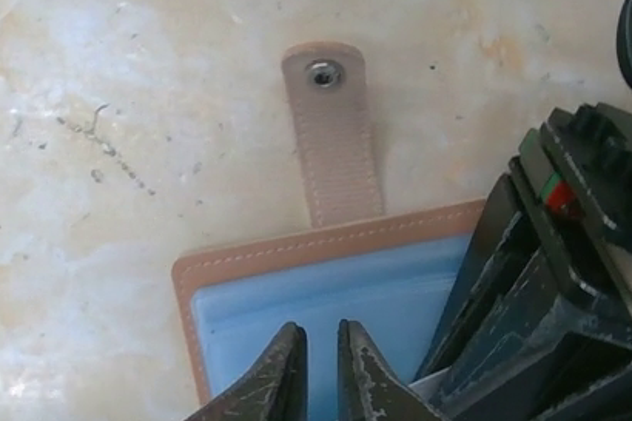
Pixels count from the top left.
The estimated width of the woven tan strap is 0.02 m.
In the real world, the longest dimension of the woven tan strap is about 0.05 m.
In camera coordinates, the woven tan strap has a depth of 0.18 m.
